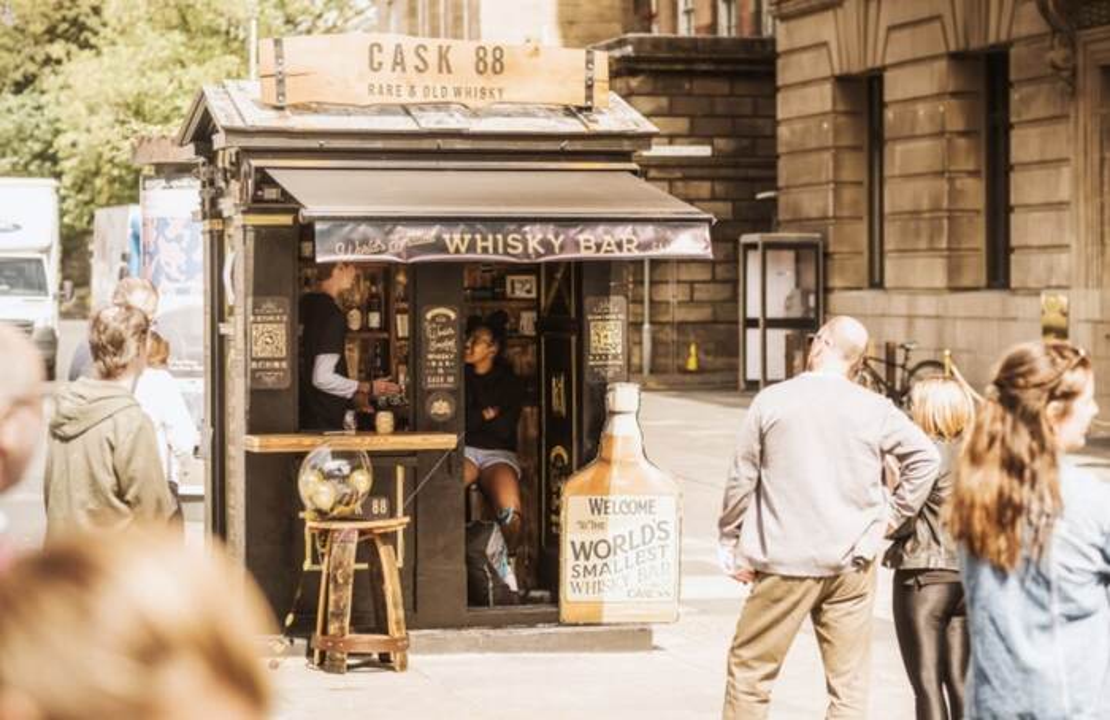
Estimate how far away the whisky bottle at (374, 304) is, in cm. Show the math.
Edges: (373, 279), (373, 330)
Actual size ≈ 26.2 cm
Size in pixels = 330 - 279 = 51 px
Focal length ≈ 2300 px
Depth = focal length * actual size / size in pixels = 2300 * 26.2 / 51 = 1181.6 cm
